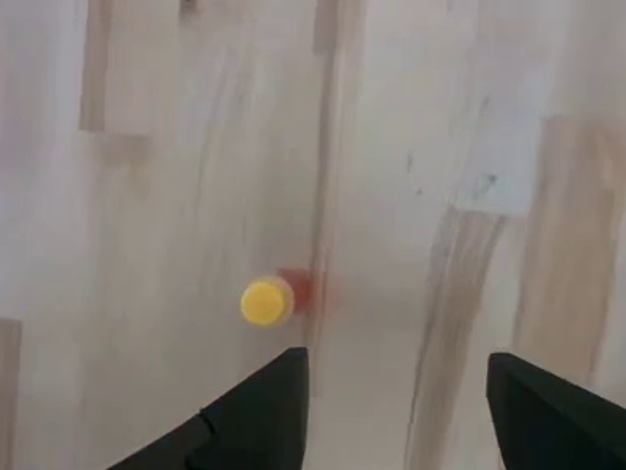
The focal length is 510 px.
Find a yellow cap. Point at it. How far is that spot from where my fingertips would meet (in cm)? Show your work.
Where the fingertips would meet: pixel (400, 372), depth: about 11.0 cm
Yellow cap: pixel (265, 302), depth: about 18.4 cm
Ahead = object depth - fingertip depth = 18.4 - 11.0 = 7.4 cm
Right of the fingertips: about -4.1 cm
Down from the fingertips: about -1.2 cm
Straight-line distance = sqrt(ahead^2 + right^2 + down^2) = sqrt(7.4^2 + (-4.1)^2 + (-1.2)^2) = 8.5 cm
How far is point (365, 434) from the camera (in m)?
0.251
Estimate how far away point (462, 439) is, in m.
0.250
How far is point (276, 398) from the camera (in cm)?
8.2
